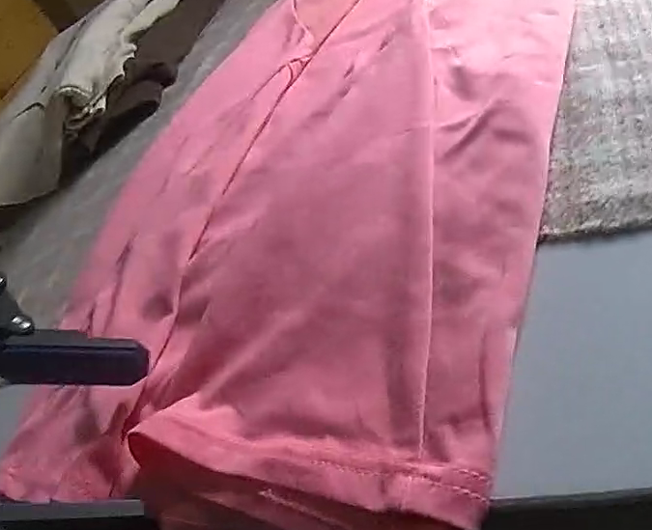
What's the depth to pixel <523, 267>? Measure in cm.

15.5 centimeters

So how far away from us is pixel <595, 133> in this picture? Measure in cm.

17.5 centimeters

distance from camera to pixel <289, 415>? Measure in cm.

16.9 centimeters

